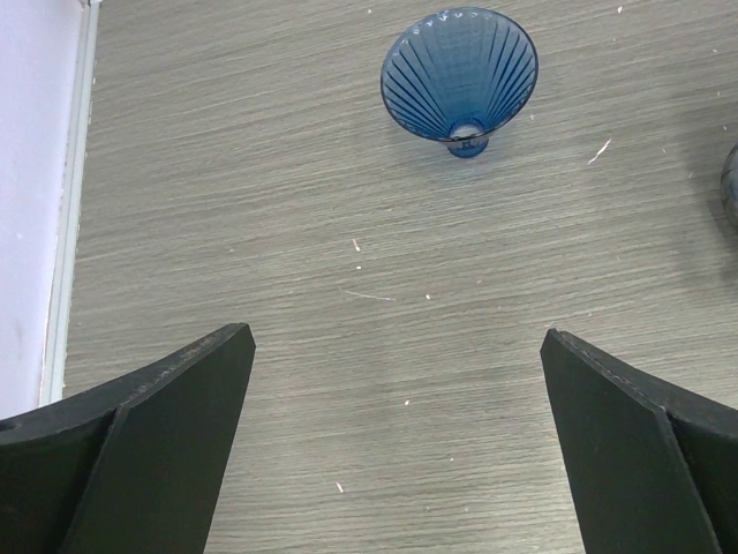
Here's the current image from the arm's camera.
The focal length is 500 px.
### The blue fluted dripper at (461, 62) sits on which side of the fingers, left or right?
right

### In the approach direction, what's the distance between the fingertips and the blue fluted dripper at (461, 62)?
about 24.4 centimeters

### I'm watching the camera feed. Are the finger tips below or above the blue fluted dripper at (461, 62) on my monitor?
below

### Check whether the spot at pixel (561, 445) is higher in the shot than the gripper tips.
no

